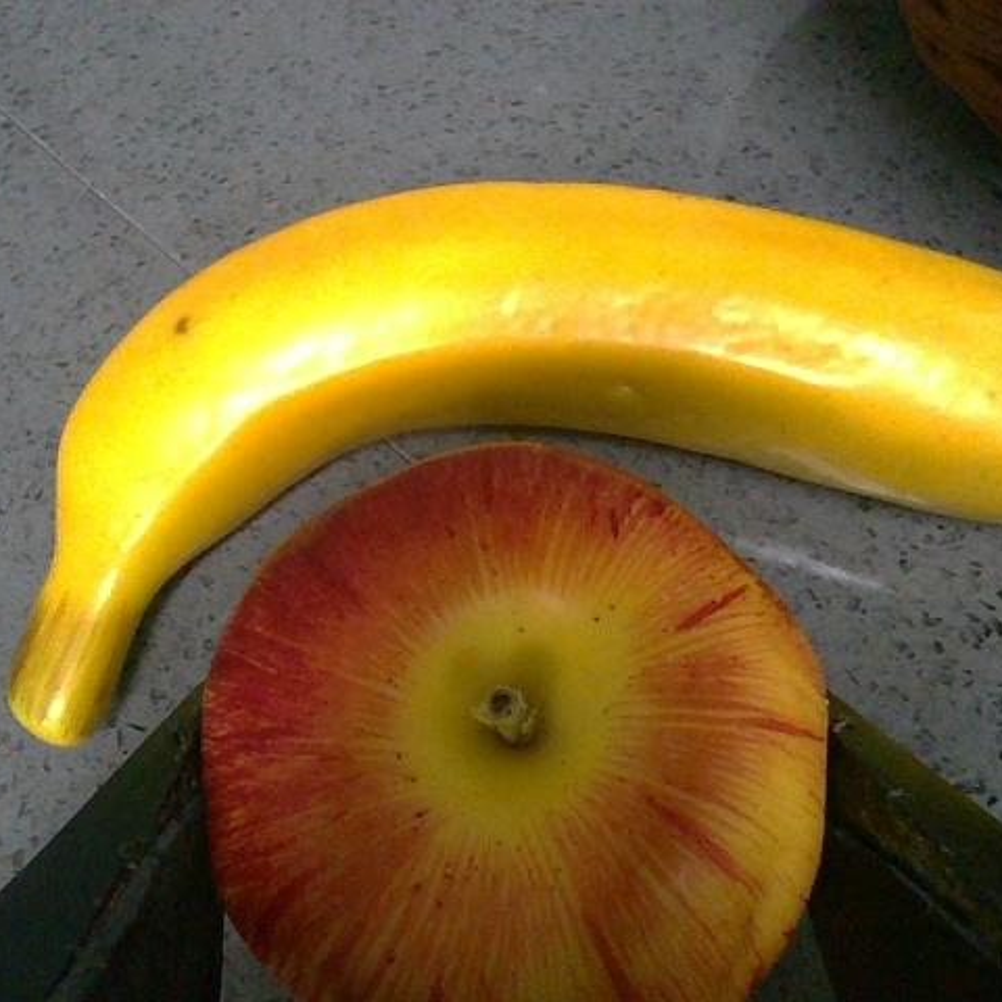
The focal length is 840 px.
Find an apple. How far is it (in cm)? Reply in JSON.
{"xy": [516, 725], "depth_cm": 7.6}
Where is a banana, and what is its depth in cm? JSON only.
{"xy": [808, 349], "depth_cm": 12.2}
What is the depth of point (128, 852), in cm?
7.1
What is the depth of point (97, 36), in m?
0.229
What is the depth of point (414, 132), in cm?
19.6
